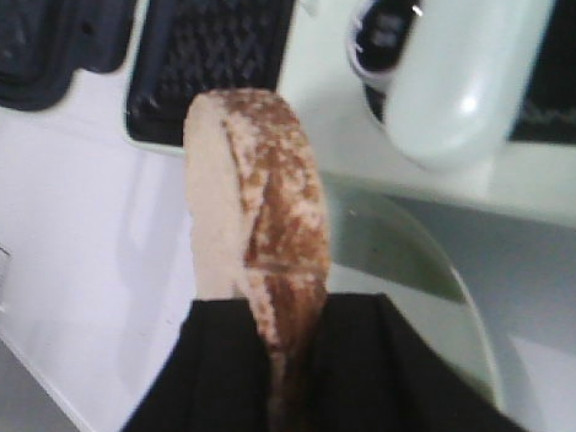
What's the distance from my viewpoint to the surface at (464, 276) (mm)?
231 mm
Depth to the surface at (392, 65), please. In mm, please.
175 mm
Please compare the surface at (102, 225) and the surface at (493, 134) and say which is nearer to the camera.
the surface at (493, 134)
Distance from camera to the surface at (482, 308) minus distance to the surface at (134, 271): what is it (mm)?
-199 mm
